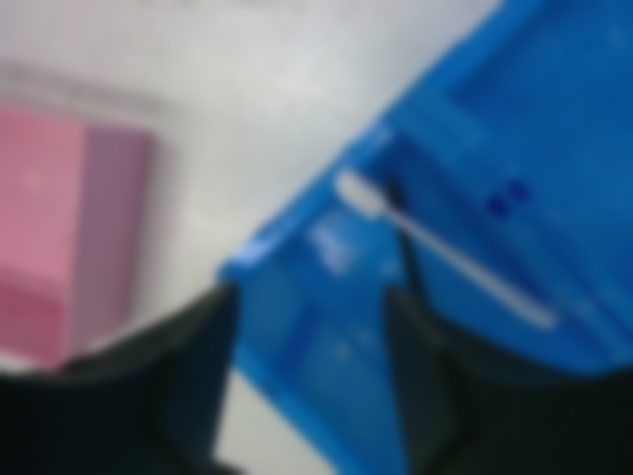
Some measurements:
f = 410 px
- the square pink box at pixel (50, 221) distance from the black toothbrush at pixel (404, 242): 0.28 metres
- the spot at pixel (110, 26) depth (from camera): 0.29 metres
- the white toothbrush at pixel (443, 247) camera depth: 0.25 metres
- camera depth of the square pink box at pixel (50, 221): 0.33 metres
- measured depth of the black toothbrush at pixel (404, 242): 0.28 metres
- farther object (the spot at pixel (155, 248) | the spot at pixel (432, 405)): The spot at pixel (155, 248)
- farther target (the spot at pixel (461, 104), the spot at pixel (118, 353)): The spot at pixel (461, 104)
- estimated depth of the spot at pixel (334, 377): 0.25 metres
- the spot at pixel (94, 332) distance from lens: 0.30 metres
